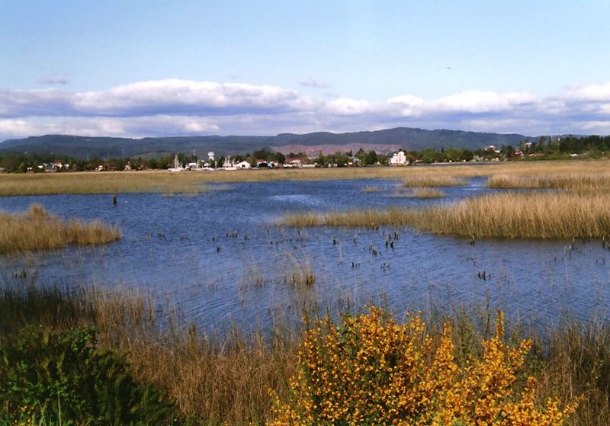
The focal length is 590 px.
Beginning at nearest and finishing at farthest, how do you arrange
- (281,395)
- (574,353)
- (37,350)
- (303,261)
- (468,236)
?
(37,350) < (281,395) < (574,353) < (303,261) < (468,236)

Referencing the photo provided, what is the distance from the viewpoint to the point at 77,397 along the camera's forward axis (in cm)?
503

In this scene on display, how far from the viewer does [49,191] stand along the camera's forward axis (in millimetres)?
58031

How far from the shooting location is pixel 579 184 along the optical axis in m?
39.2

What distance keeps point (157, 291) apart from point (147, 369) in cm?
734

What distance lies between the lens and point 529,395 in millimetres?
3914

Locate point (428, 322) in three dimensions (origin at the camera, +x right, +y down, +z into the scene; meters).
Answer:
(2.12, 1.89, 10.10)

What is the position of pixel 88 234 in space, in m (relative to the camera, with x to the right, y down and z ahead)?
(-8.74, 0.86, 23.64)

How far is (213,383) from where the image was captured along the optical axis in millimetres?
7020

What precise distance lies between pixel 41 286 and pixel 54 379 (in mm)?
9938

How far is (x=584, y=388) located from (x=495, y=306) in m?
4.94

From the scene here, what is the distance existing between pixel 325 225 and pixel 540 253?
34.7 feet

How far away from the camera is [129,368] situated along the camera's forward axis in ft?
22.2

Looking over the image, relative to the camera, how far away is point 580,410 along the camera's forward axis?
6395mm

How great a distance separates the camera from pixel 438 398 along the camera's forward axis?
465 cm

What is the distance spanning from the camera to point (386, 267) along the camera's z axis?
17.1 m

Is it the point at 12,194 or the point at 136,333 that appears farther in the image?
the point at 12,194

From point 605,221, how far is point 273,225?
14100mm

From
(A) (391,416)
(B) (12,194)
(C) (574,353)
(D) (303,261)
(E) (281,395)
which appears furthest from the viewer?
(B) (12,194)

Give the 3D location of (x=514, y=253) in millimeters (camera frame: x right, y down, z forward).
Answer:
(6835, 1320, 19172)

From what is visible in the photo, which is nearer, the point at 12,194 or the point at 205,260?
the point at 205,260

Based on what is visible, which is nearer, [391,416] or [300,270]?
[391,416]

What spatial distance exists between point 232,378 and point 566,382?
13.4 ft
